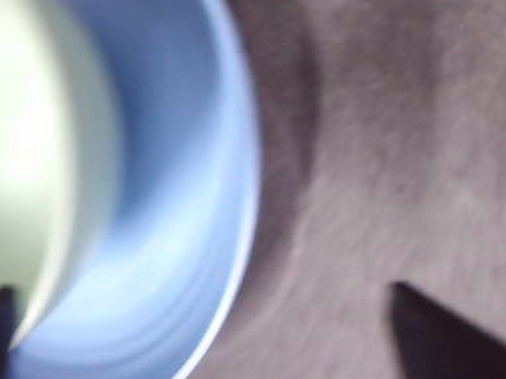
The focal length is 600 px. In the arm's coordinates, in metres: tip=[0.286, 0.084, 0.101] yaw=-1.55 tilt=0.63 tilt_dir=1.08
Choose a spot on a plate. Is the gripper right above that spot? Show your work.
Plate: at (179, 174)
Where the gripper would land: (330, 240)
Gap right in the picture ≈ -0.052 m
Gap up in the picture ≈ 0.017 m
Picture right, in the arm's axes = (cos(yaw), sin(yaw)) = (cos(-1.55), sin(-1.55)) = (0.021, -1.000)
Picture up, in the arm's axes = (-sin(yaw), cos(yaw)) = (1.000, 0.021)
Move = gap right * picture right + gap up * picture up = -0.052 * (0.021, -1.000) + 0.017 * (1.000, 0.021) = (0.016, 0.052) m
Goal = tip + move = (0.286, 0.084) + (0.016, 0.052) = (0.302, 0.136) m
Distance to move = sqrt(0.016^2 + 0.052^2) = 0.054 m
Lined up (within 0.02 m)? 0.054 >= 0.02, so no
